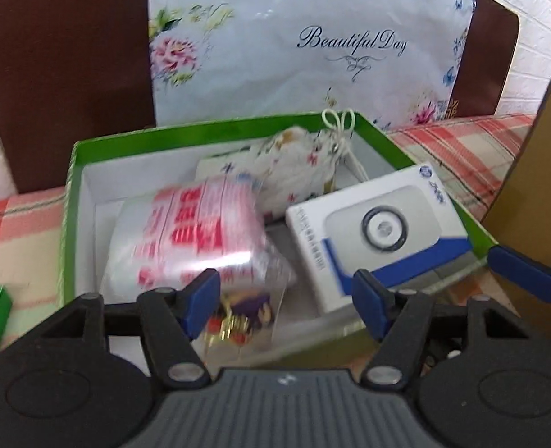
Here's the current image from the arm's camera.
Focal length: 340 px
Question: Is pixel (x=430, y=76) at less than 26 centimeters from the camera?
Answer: no

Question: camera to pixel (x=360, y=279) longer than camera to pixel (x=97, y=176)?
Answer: no

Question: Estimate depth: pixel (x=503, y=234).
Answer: 25.6 centimeters

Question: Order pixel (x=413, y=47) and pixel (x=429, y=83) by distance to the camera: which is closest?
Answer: pixel (x=413, y=47)

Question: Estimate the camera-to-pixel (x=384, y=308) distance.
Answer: 10.7 centimeters

